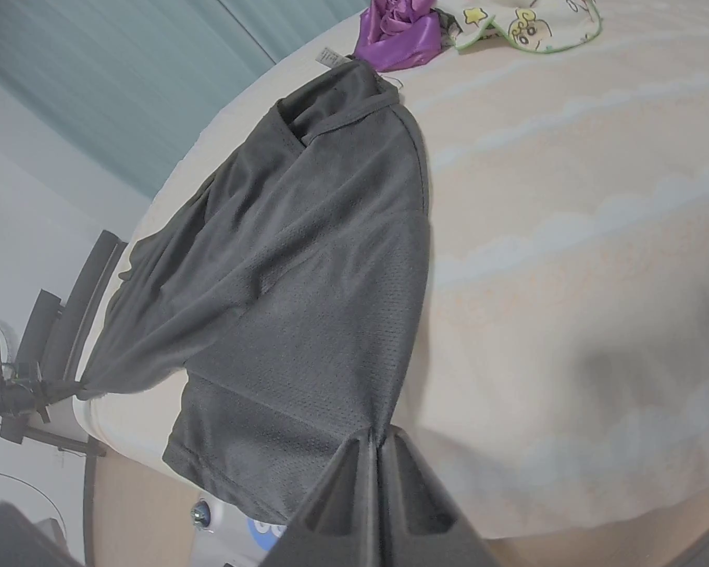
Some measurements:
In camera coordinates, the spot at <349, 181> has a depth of 0.15 metres.
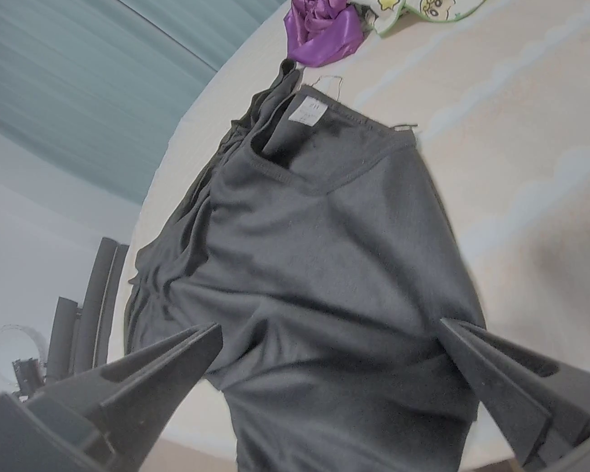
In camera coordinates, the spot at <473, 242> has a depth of 0.09 metres.
